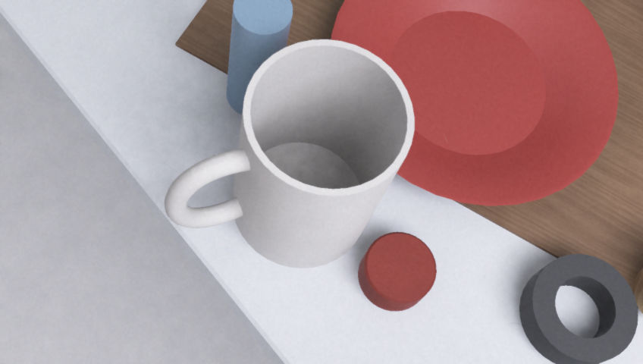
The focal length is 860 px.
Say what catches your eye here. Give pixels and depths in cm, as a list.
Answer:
- cylinder [396, 271]: 43.0 cm
- plate [494, 91]: 49.2 cm

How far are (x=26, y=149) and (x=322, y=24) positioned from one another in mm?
970

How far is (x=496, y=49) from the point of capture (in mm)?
503

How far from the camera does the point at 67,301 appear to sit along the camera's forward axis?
50.06 inches

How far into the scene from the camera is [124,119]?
462 millimetres

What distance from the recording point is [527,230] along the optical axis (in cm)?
46.7

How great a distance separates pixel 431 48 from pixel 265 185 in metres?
0.178

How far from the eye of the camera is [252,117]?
1.291ft

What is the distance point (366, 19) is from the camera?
0.486 m

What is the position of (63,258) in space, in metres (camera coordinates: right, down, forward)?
(-0.388, 0.116, 1.294)

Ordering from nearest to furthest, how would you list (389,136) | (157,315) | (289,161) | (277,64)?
(277,64), (389,136), (289,161), (157,315)

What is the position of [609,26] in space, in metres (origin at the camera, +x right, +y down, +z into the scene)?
(0.176, -0.095, 0.525)

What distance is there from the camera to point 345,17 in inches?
18.83

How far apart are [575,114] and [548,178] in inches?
1.91

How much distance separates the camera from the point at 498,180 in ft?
1.513

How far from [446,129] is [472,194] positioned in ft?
0.154

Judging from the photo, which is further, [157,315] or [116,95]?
[157,315]

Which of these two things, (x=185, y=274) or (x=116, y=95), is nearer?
(x=116, y=95)
